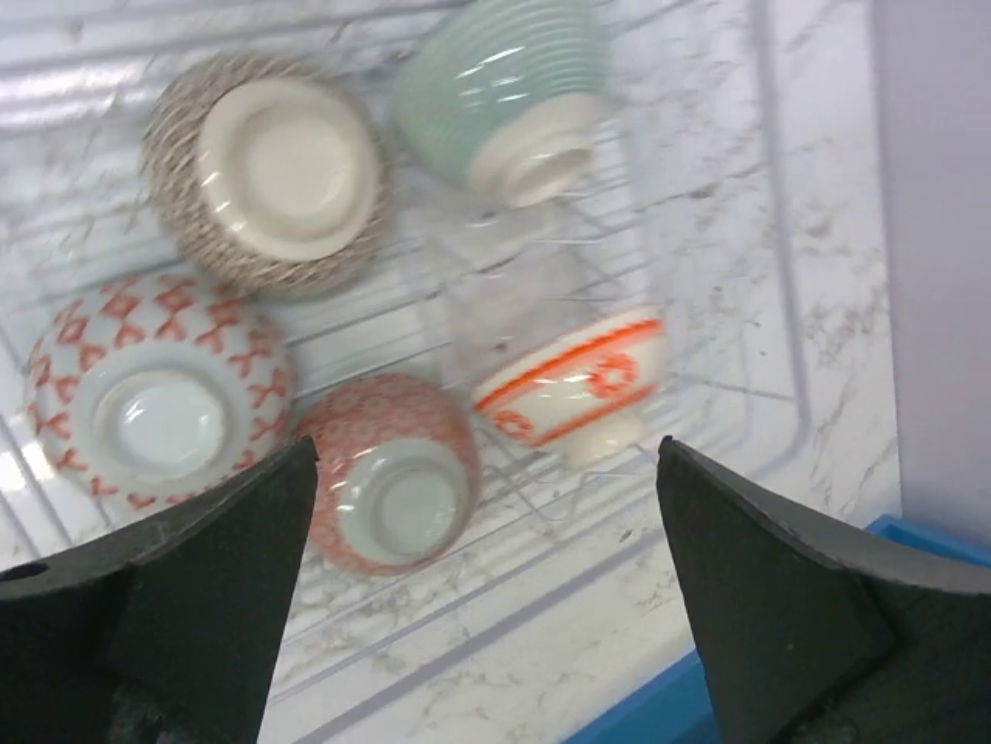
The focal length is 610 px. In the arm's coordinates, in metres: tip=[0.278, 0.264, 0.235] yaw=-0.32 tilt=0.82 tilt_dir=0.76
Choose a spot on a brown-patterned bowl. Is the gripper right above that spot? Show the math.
Brown-patterned bowl: at (400, 476)
Where the gripper would land: (312, 352)
Gap right in the image ≈ 0.025 m
Gap up in the image ≈ -0.055 m
Image right, in the arm's axes = (cos(yaw), sin(yaw)) = (cos(-0.32), sin(-0.32)) = (0.949, -0.315)
Image up, in the arm's axes = (-sin(yaw), cos(yaw)) = (0.315, 0.949)
Move = gap right × image right + gap up × image up = 0.025 × (0.949, -0.315) + (-0.055) × (0.315, 0.949) = (0.006, -0.060) m
Target = tip + move = (0.278, 0.264) + (0.006, -0.060) = (0.284, 0.204) m
Distance to move = √(0.006² + (-0.060)²) = 0.060 m
Lined up (within 0.02 m)? 0.060 ≥ 0.02, so no
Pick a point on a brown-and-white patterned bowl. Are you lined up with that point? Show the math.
Brown-and-white patterned bowl: at (211, 236)
Where the gripper would land: (312, 352)
Gap right in the image ≈ -0.051 m
Gap up in the image ≈ 0.061 m
Image right, in the arm's axes = (cos(yaw), sin(yaw)) = (cos(-0.32), sin(-0.32)) = (0.949, -0.315)
Image up, in the arm's axes = (-sin(yaw), cos(yaw)) = (0.315, 0.949)
Move = gap right × image right + gap up × image up = -0.051 × (0.949, -0.315) + 0.061 × (0.315, 0.949) = (-0.029, 0.074) m
Target = tip + move = (0.278, 0.264) + (-0.029, 0.074) = (0.249, 0.338) m
Distance to move = √((-0.029)² + 0.074²) = 0.079 m
Lined up (within 0.02 m)? 0.079 ≥ 0.02, so no
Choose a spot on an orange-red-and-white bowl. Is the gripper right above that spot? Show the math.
Orange-red-and-white bowl: at (573, 399)
Where the gripper would land: (312, 352)
Gap right in the image ≈ 0.097 m
Gap up in the image ≈ -0.015 m
Image right, in the arm's axes = (cos(yaw), sin(yaw)) = (cos(-0.32), sin(-0.32)) = (0.949, -0.315)
Image up, in the arm's axes = (-sin(yaw), cos(yaw)) = (0.315, 0.949)
Move = gap right × image right + gap up × image up = 0.097 × (0.949, -0.315) + (-0.015) × (0.315, 0.949) = (0.087, -0.045) m
Target = tip + move = (0.278, 0.264) + (0.087, -0.045) = (0.365, 0.219) m
Distance to move = √(0.087² + (-0.045)²) = 0.098 m
Lined up (within 0.02 m)? 0.098 ≥ 0.02, so no
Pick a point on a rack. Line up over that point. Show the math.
Rack: at (87, 65)
Where the gripper would land: (312, 352)
Gap right in the image ≈ -0.095 m
Gap up in the image ≈ 0.141 m
Image right, in the arm's axes = (cos(yaw), sin(yaw)) = (cos(-0.32), sin(-0.32)) = (0.949, -0.315)
Image up, in the arm's axes = (-sin(yaw), cos(yaw)) = (0.315, 0.949)
Move = gap right × image right + gap up × image up = -0.095 × (0.949, -0.315) + 0.141 × (0.315, 0.949) = (-0.046, 0.164) m
Target = tip + move = (0.278, 0.264) + (-0.046, 0.164) = (0.232, 0.428) m
Distance to move = √((-0.046)² + 0.164²) = 0.170 m
Already lined up (within 0.02 m)? 0.170 ≥ 0.02, so no
